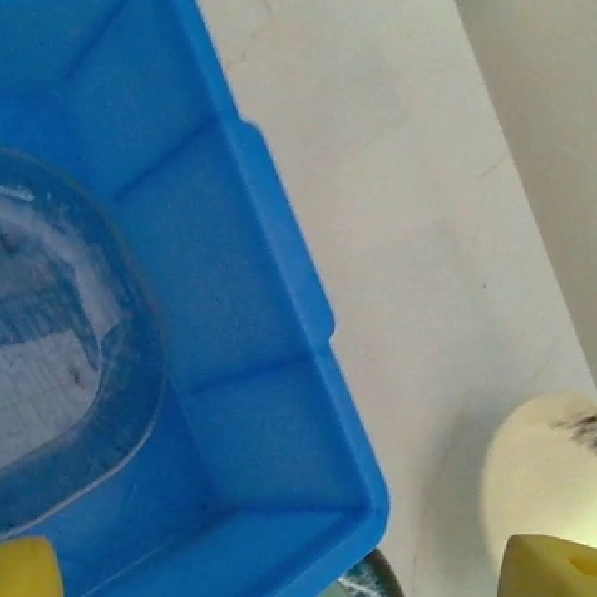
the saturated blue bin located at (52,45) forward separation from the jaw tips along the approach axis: 21.8 centimeters
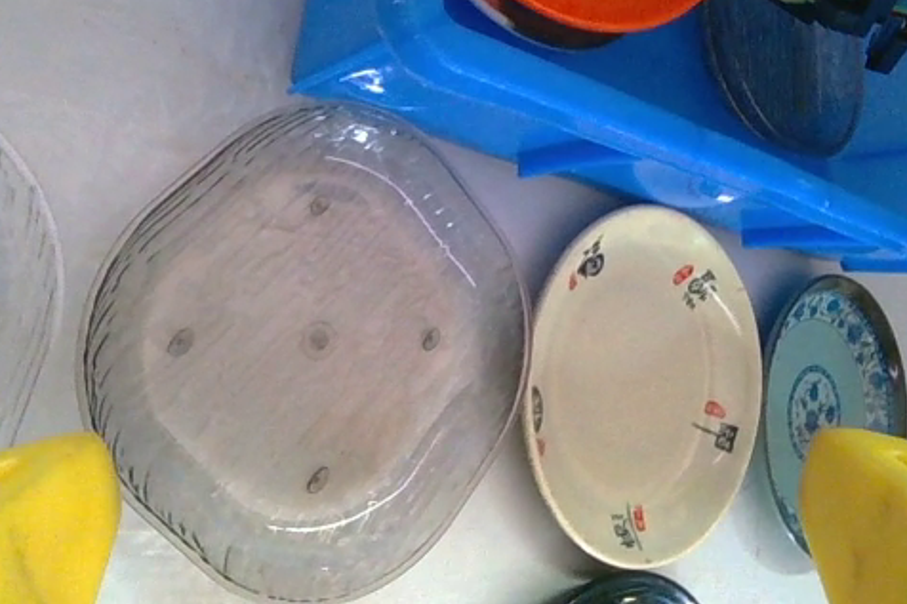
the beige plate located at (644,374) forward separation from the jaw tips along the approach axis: 19.9 centimeters
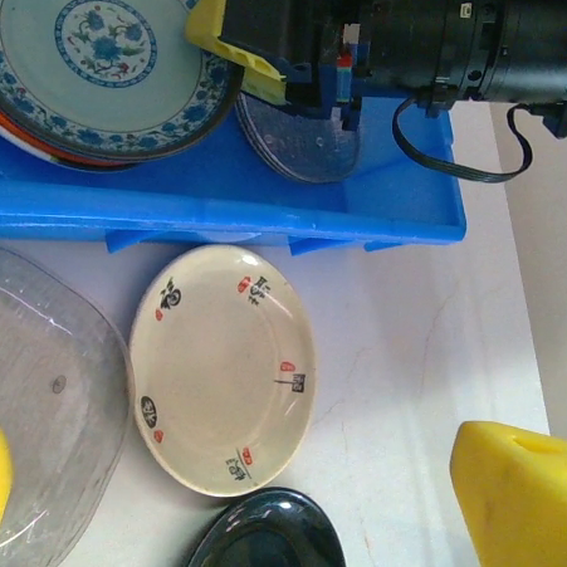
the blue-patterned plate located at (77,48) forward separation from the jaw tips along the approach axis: 21.7 centimeters
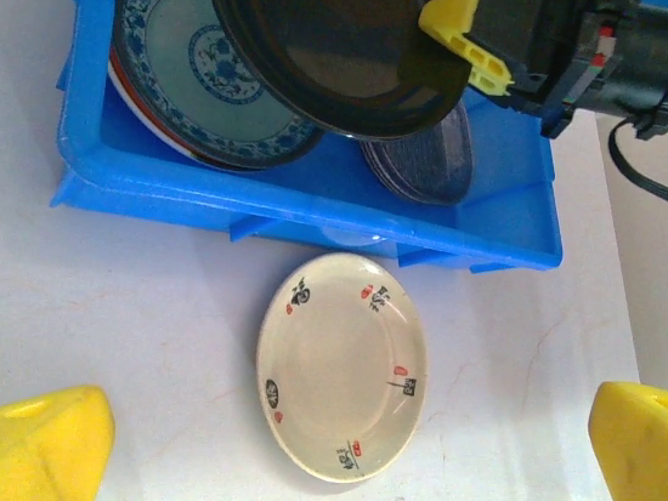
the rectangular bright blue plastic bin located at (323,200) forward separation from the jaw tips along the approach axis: 14.6 centimeters
